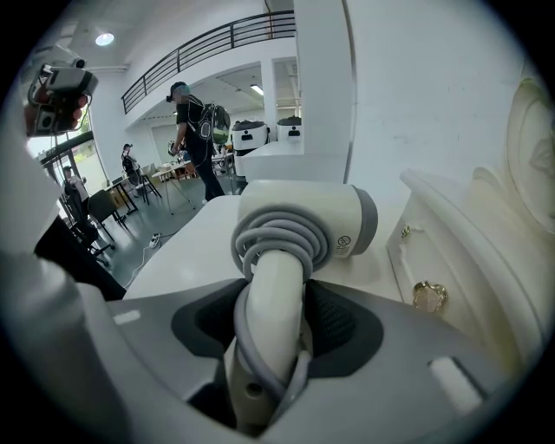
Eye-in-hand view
Tell me the distance between the hair dryer @ (x=299, y=226) and the surface at (x=225, y=260). Answer in millimeters. Return JSON.
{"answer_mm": 105}

Tell me the distance between the surface at (x=237, y=201) and the surface at (x=388, y=231). Answer in millimeters. Return JSON.
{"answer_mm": 276}

Tell me the distance between the surface at (x=292, y=206) and the surface at (x=274, y=159). Answer in millimeters. Return JSON.
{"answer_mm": 717}

Tell me the distance between the surface at (x=388, y=265) and the surface at (x=173, y=216). Answer in millimeters. Return JSON.
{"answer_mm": 2379}

